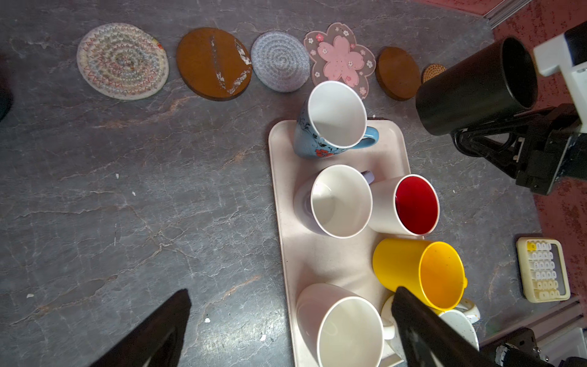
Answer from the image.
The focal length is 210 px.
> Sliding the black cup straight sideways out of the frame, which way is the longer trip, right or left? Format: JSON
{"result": "left"}
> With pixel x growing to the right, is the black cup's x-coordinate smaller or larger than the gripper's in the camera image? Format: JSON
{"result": "larger"}
